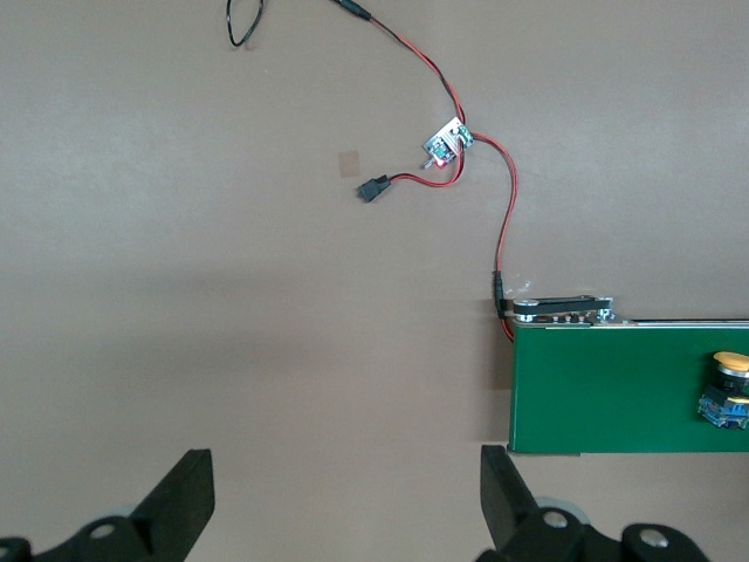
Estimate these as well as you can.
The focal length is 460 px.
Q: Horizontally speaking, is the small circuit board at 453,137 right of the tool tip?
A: yes
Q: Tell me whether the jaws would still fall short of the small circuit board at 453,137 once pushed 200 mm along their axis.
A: yes
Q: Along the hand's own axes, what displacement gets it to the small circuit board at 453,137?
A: right 97 mm, then up 201 mm, then forward 377 mm
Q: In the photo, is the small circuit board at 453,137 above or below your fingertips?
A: above
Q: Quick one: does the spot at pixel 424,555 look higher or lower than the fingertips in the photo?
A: lower
